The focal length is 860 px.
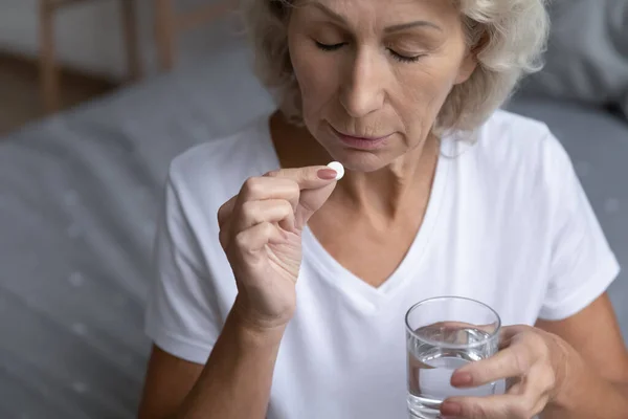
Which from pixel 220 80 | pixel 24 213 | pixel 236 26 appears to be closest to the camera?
pixel 24 213

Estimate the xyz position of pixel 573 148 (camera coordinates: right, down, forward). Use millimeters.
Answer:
(595, -141, 1985)

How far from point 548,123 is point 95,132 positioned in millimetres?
1096

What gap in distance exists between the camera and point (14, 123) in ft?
12.3

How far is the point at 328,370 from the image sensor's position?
3.72 feet

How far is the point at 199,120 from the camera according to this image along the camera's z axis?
6.94ft

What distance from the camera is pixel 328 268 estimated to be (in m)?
1.12

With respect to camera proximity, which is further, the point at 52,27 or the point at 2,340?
the point at 52,27

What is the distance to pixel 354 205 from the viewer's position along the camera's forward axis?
118 cm

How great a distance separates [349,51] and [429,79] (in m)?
0.10

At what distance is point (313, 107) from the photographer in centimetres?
98

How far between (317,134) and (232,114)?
1.18 metres

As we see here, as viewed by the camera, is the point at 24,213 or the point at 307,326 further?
the point at 24,213

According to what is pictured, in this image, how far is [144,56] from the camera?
12.5 ft

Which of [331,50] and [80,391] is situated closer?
[331,50]

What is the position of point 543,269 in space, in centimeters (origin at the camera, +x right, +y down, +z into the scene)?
(32, 8, 119)

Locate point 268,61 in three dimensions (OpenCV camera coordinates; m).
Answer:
(-0.06, -0.20, 1.18)

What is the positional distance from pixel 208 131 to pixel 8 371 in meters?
0.82

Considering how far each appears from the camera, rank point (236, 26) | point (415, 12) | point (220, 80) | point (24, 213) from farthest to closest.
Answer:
point (236, 26) > point (220, 80) > point (24, 213) > point (415, 12)

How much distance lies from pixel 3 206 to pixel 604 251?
4.02 feet

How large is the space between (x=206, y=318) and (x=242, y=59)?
1375 mm

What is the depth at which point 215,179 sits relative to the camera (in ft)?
3.79

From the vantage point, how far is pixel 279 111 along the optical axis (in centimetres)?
121
